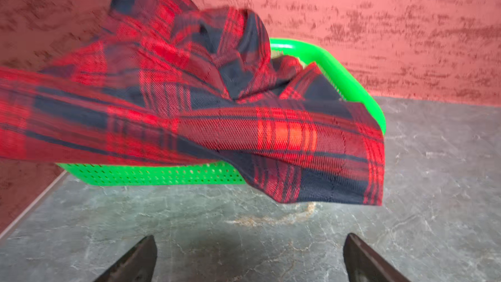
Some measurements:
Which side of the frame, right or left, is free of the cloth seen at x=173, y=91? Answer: right
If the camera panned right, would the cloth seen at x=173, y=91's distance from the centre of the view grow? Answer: yes
